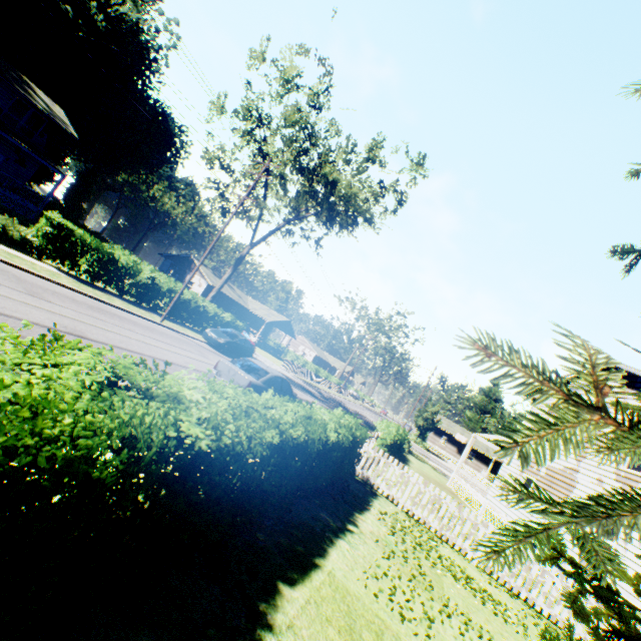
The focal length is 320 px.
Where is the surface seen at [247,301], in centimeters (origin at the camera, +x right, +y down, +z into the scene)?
(-1277, -326, 5634)

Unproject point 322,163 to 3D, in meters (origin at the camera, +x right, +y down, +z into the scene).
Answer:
(0.11, -11.60, 23.72)

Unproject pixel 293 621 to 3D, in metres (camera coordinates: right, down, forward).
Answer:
(-0.31, 3.56, 3.79)

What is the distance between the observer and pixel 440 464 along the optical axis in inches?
1556

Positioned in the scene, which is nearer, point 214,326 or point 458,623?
point 458,623

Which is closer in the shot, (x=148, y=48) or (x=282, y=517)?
(x=282, y=517)

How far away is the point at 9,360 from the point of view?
204 cm

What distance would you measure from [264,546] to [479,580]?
744cm

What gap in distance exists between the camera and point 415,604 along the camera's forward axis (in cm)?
568

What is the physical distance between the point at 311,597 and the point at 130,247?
91771 millimetres

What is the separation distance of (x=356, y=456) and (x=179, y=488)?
771 cm

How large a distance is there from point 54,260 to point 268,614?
18629 mm

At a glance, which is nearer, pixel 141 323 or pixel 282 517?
pixel 282 517

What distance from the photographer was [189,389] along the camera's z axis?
3688 mm

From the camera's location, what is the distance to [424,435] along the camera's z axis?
56781 millimetres

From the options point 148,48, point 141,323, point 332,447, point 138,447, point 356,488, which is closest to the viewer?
point 138,447

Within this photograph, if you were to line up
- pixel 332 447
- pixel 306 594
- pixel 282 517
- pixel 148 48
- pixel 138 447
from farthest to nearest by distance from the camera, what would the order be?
pixel 148 48 > pixel 332 447 > pixel 282 517 > pixel 306 594 > pixel 138 447

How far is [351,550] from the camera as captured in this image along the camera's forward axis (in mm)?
6199

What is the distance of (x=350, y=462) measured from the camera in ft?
32.3

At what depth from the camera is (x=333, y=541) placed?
6.12 m

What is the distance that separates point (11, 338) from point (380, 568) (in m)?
6.95

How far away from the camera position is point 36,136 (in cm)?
2722

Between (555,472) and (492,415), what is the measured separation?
5996 centimetres
